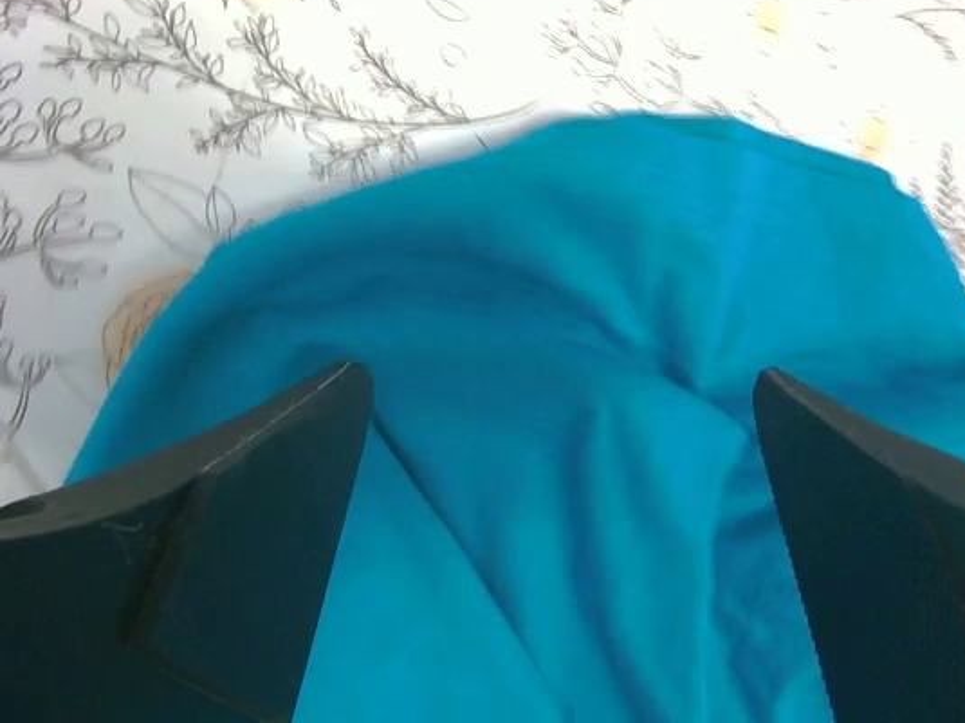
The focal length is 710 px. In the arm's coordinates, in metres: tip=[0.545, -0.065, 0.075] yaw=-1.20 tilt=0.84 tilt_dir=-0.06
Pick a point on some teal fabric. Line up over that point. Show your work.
Teal fabric: at (567, 303)
Where the gripper would land: (489, 343)
Error right in the picture ≈ 0.022 m
Error up in the picture ≈ 0.010 m
Picture right, in the arm's axes = (cos(yaw), sin(yaw)) = (cos(-1.20), sin(-1.20)) = (0.362, -0.932)
Picture up, in the arm's axes = (-sin(yaw), cos(yaw)) = (0.932, 0.362)
Move = error right × picture right + error up × picture up = 0.022 × (0.362, -0.932) + 0.010 × (0.932, 0.362) = (0.017, -0.017) m
Goal = tip + move = (0.545, -0.065) + (0.017, -0.017) = (0.562, -0.082) m
Length of the move = √(0.017² + (-0.017)²) = 0.024 m
Lined up before the move (within 0.02 m)? 0.024 ≥ 0.02, so no
